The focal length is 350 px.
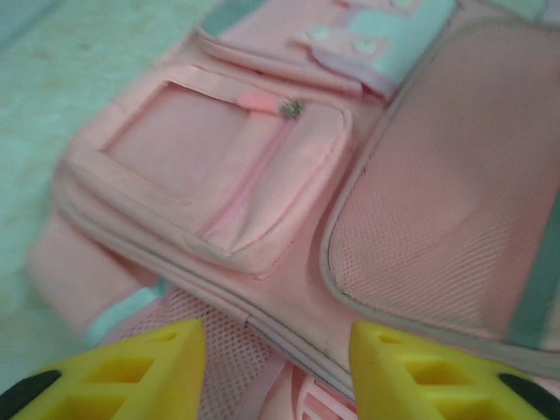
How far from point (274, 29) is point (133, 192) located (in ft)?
0.473

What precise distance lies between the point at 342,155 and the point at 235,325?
0.330 feet

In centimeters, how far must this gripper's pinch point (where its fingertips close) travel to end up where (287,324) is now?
5.9

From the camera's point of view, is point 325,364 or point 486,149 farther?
point 486,149

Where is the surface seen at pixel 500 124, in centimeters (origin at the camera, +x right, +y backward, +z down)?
(12.0, -18.0, -4.7)

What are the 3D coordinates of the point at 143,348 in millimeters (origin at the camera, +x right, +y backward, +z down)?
(-28, -74, 29)

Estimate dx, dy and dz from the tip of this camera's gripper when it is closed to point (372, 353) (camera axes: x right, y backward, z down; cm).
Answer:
(2.1, 1.9, -0.3)

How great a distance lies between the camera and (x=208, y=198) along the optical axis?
17.0 cm

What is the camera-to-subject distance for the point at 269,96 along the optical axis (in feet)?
0.661

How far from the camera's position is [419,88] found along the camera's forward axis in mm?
196

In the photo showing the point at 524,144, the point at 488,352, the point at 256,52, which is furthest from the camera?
the point at 256,52

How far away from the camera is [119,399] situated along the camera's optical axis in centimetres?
5.8

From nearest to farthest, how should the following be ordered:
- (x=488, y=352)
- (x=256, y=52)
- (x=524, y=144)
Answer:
(x=488, y=352)
(x=524, y=144)
(x=256, y=52)

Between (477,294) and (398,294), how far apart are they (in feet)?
0.112

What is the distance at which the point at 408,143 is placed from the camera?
17.9 cm

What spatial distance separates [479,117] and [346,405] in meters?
0.161

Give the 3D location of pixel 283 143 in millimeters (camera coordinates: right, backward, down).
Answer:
(5, -182, -36)

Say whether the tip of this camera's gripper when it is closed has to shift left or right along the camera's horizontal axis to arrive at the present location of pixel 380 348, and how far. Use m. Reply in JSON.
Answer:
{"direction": "right", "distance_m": 0.022}

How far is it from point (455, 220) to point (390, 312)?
5.3cm

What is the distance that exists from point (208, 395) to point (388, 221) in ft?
0.373

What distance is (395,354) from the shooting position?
0.235 ft

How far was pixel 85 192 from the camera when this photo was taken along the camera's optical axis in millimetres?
189

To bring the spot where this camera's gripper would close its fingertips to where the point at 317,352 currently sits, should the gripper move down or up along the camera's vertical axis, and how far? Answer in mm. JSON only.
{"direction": "down", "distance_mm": 25}

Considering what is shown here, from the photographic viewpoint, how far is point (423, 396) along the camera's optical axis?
0.057 m

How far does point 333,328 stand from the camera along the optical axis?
5.81 inches

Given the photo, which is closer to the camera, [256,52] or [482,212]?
[482,212]

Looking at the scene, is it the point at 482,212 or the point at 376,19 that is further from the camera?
the point at 376,19
